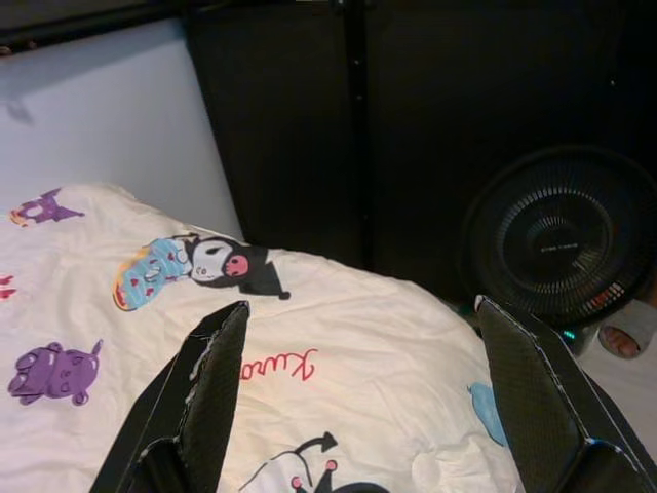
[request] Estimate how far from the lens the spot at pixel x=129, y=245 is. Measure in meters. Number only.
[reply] 0.707
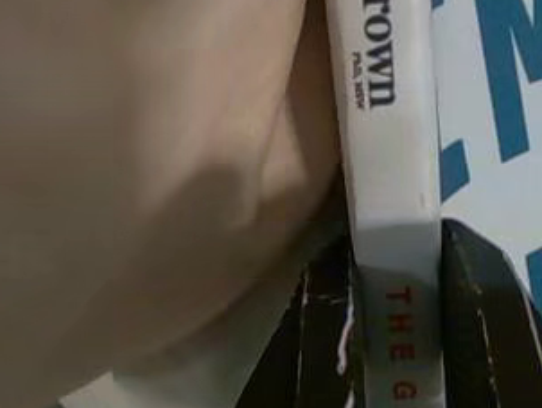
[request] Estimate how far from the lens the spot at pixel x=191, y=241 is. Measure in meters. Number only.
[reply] 0.094
